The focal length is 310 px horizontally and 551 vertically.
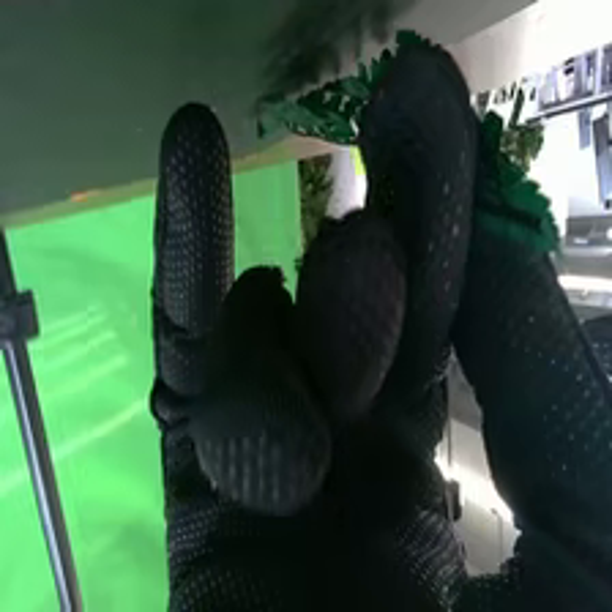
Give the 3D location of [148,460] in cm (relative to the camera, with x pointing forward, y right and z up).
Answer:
(111.1, -58.0, -31.9)

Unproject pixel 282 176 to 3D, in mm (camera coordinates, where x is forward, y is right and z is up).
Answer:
(1403, -119, 327)

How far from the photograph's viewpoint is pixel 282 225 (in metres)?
1.422

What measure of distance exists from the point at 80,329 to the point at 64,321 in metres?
0.044

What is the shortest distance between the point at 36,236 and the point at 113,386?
1.087 ft

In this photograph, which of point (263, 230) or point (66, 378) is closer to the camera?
point (66, 378)

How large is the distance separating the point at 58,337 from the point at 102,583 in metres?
0.491

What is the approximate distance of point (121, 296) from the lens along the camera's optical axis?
3.404 feet

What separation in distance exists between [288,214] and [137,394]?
29.25 inches

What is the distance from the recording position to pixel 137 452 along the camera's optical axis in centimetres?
108.7

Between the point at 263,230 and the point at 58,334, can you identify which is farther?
the point at 263,230

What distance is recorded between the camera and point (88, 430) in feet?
3.264

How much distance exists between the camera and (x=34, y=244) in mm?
893

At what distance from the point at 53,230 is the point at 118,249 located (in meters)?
0.171

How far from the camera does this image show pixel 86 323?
979 millimetres

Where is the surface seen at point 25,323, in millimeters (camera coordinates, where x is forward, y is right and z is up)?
(343, -318, -12)

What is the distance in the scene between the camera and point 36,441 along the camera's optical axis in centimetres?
35.5

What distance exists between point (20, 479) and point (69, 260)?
0.363 metres

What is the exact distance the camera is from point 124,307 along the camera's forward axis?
1.043 meters

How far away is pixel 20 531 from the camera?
2.761ft
